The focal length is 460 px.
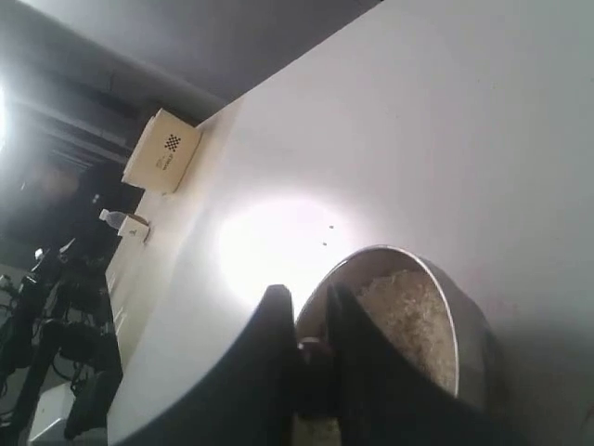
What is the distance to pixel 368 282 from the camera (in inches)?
10.95

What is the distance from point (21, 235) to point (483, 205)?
4001 mm

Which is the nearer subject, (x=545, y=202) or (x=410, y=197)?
(x=545, y=202)

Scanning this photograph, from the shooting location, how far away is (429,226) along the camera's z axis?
12.91 inches

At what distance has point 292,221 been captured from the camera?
545 mm

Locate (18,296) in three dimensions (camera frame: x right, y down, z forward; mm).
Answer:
(-947, 320, 1575)

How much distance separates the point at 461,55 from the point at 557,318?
24.1 cm

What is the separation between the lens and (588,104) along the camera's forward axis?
0.834 feet

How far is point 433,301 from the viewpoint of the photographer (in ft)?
0.75

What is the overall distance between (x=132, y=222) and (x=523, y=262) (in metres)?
1.86

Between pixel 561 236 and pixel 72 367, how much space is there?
5.804ft

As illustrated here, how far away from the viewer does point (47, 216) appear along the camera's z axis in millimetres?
3645

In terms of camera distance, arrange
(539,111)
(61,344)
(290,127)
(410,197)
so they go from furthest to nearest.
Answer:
1. (61,344)
2. (290,127)
3. (410,197)
4. (539,111)

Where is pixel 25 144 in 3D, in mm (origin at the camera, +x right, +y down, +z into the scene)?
(-2118, -458, 3619)

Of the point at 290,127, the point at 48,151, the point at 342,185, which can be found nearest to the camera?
the point at 342,185

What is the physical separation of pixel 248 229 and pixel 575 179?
0.49m

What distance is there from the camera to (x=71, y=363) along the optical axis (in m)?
1.63

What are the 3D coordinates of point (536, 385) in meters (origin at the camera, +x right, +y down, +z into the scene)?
(0.112, 0.085, 0.215)

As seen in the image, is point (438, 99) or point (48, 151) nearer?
point (438, 99)

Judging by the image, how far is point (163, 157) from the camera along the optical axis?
5.526 feet

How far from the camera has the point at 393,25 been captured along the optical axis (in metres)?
0.53

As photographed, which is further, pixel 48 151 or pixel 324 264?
pixel 48 151

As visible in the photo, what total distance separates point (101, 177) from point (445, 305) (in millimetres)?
3943
